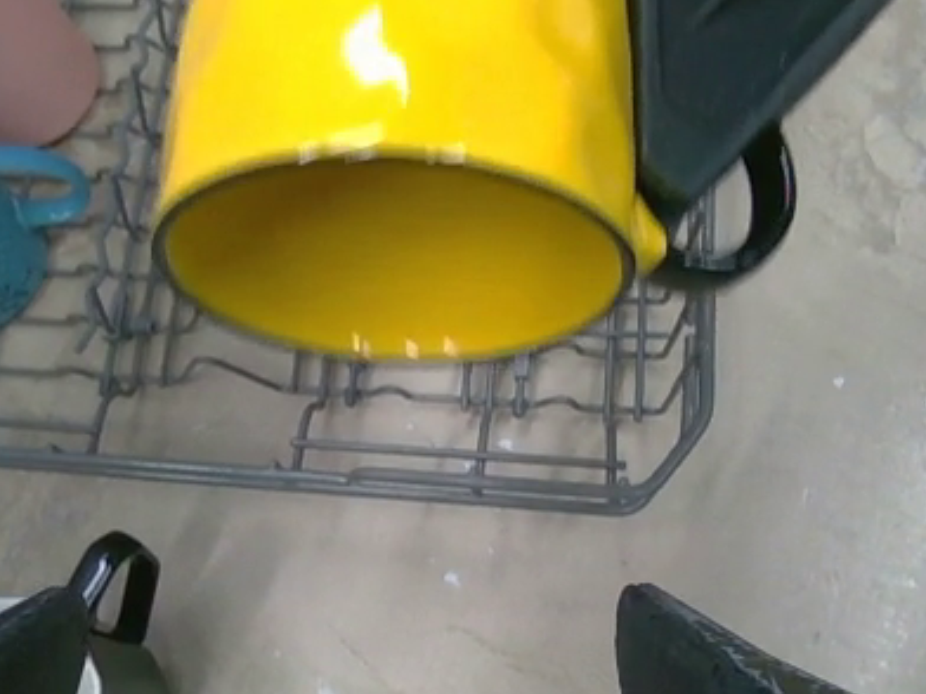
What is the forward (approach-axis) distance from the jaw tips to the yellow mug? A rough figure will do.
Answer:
0.03 m
